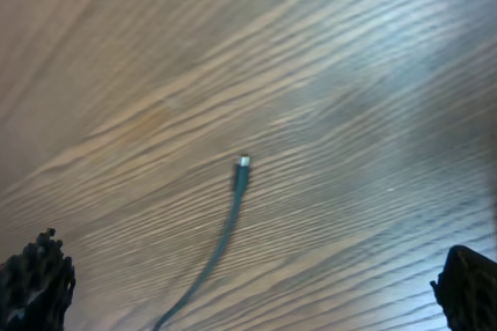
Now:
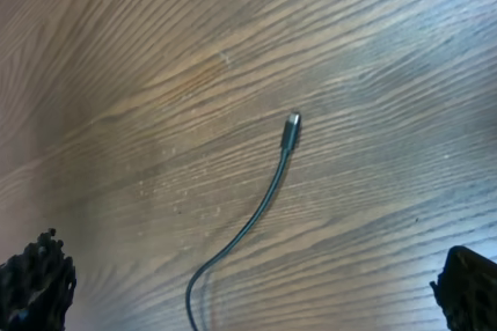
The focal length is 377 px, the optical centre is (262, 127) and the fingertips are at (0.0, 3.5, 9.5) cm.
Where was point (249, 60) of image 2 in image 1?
[195, 104]
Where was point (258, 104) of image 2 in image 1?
[207, 148]
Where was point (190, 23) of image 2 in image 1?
[133, 70]
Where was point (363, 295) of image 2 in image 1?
out of view
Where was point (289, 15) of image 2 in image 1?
[230, 59]
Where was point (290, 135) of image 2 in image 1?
[239, 178]
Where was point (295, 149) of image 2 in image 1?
[247, 191]
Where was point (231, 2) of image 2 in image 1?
[173, 49]
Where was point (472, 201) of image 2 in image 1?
[418, 231]
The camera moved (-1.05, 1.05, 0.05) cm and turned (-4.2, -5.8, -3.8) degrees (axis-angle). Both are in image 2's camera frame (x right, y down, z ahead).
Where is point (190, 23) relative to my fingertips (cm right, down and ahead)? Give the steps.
Match in image 1: (133, 70)
Lens distortion: small
Without the rotation = (133, 70) rotated by (4.2, 5.8, 3.8) degrees = (178, 36)
Parallax in y = 36 - 23 = 13 px
Pixels from centre = 36 - 127 = -91 px
Depth = (focal length * move down - pixels from centre * move ahead) / parallax = (377 * 1.05 - (-91) * 0.05) / 13 = (395.85 - (-4.55)) / 13 = 400.4 / 13 = 30.8 cm
Right of the camera = (x - centre x) * depth / focal length = (190 - 262) * 30.8 / 377 = -5.9 cm
Down from the camera = (y - centre y) * depth / focal length = (23 - 127) * 30.8 / 377 = -8.5 cm
Offset = (right, down, depth) - fingertips = (-5.9, -8.5, 30.8) - (0.0, 3.5, 9.5) = (-5.9, -12.0, 21.3) cm
Is that point where the fingertips would close? no
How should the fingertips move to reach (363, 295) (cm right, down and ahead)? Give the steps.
Match in image 1: out of view, so can't triangulate
Estimated depth ≈ 28.6 cm
Right of the camera ≈ 7.7 cm
Down from the camera ≈ 12.9 cm
Offset = (right, down, depth) - fingertips = (7.7, 12.9, 28.6) - (0.0, 3.5, 9.5) = (7.7, 9.4, 19.1) cm
Is that point where the fingertips would close? no
